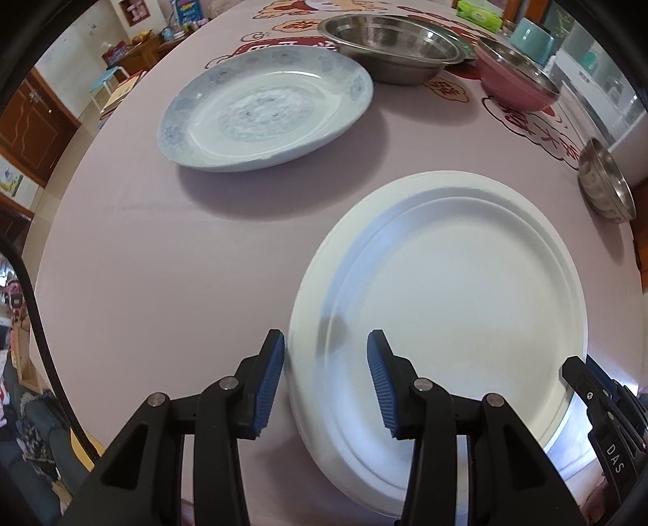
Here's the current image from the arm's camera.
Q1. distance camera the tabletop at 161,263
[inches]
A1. 5.9

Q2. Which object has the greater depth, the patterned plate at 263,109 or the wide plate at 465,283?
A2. patterned plate

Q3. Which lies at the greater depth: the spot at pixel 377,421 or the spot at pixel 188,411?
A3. spot at pixel 377,421

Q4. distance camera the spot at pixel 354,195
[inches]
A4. 6.2

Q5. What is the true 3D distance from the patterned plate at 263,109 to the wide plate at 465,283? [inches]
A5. 8.1

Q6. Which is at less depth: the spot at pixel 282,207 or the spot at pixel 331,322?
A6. spot at pixel 331,322

